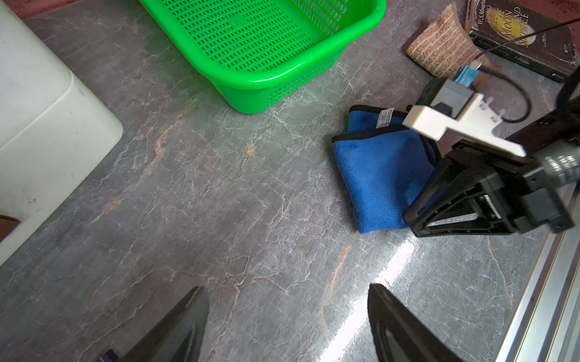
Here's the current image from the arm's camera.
Query: Say the depth of the blue dishcloth at x=376, y=175. [inches] A rough figure will do. Return JSON.
Result: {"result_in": 10}
Query: Based on this photo, what's the distance between the white tag at x=384, y=117 and the surface at x=328, y=251? [inches] A rough figure will do. Return JSON.
Result: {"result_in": 8}
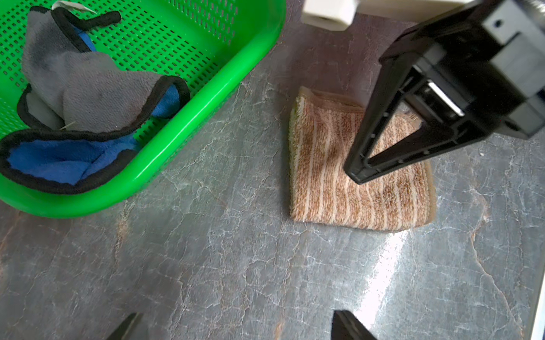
Query: Say the depth of the green basket at x=257, y=48. [inches] A rough figure will do. Return JSON.
Result: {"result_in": 8}
Query: Based on this photo, what's the distance between the green basket at x=257, y=48 and the surface at x=203, y=239? [inches] A rough figure will do. Return JSON.
Result: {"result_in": 6}
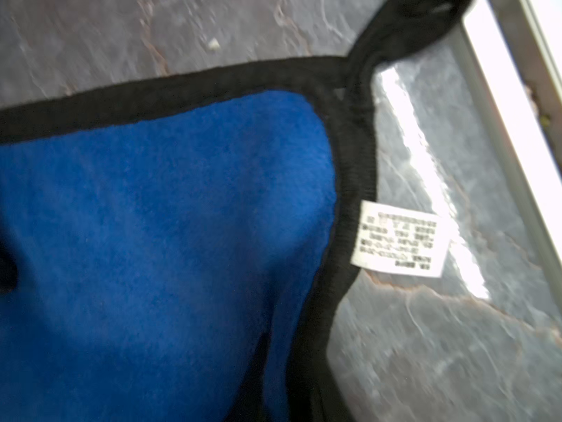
Query: Say the depth of the cloth at x=154, y=219. [inches] A rough figure will do. Return JSON.
Result: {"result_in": 4}
Query: Based on this photo, what's the distance between the white label at x=399, y=237 and the cloth at x=154, y=219? [inches] A rough figure will do. Return JSON.
Result: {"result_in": 4}
